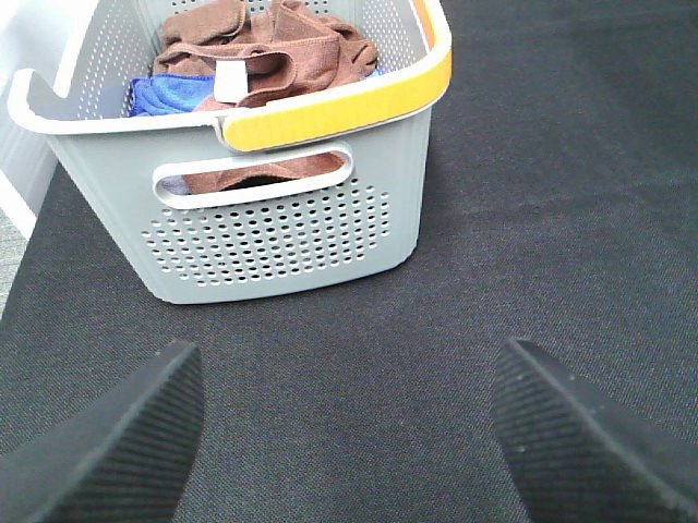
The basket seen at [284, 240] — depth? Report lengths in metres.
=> Maybe 0.384 m.
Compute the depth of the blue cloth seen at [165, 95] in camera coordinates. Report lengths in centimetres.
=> Roughly 49.7 cm from the viewpoint.
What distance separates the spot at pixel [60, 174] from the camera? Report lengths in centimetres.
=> The spot at pixel [60, 174] sits about 56.1 cm away.
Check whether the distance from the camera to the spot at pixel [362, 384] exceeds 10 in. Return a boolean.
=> true
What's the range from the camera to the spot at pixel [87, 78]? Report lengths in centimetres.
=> The spot at pixel [87, 78] sits about 42.6 cm away.
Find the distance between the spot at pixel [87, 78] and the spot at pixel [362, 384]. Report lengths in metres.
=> The distance is about 0.317 m.
